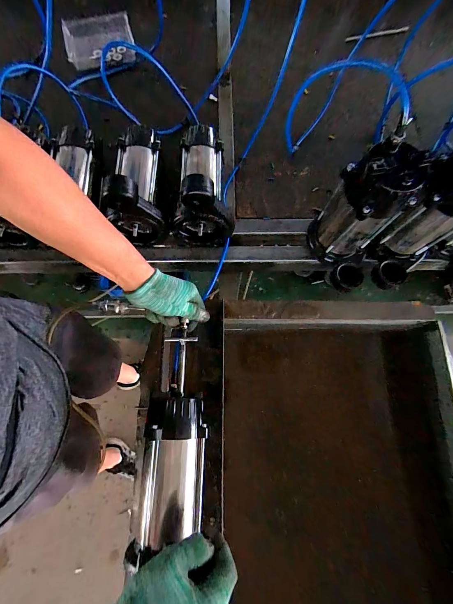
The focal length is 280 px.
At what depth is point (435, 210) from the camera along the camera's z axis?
1.458 ft

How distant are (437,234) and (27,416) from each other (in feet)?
2.215

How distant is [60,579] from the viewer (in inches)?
40.99

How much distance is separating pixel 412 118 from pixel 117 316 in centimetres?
116.9

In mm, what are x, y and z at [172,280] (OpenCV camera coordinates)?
(-85, -33, 439)

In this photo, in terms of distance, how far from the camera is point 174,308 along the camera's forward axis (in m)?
0.440

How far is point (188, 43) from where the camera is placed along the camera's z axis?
0.804 meters

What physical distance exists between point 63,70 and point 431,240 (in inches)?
38.96

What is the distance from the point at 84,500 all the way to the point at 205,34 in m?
1.654

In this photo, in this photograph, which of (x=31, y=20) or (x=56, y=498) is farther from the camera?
(x=31, y=20)

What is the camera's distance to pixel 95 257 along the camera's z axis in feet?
1.248

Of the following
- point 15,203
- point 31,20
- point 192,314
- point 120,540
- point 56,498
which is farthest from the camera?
point 120,540

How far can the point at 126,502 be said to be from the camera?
1.127 m

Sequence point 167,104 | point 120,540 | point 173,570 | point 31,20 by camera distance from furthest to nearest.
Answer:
point 120,540 > point 31,20 > point 167,104 > point 173,570

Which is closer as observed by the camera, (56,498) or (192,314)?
(192,314)

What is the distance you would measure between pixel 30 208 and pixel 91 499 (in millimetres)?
1246

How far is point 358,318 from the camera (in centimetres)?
55.9

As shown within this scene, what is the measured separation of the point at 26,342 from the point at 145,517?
0.296 meters

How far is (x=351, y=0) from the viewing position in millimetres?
950

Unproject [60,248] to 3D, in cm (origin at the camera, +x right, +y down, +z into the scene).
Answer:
(-22.3, -7.1, 37.3)

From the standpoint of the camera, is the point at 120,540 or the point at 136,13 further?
the point at 120,540

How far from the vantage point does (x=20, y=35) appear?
3.063ft

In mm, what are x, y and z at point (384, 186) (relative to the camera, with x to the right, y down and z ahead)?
(218, -159, 384)
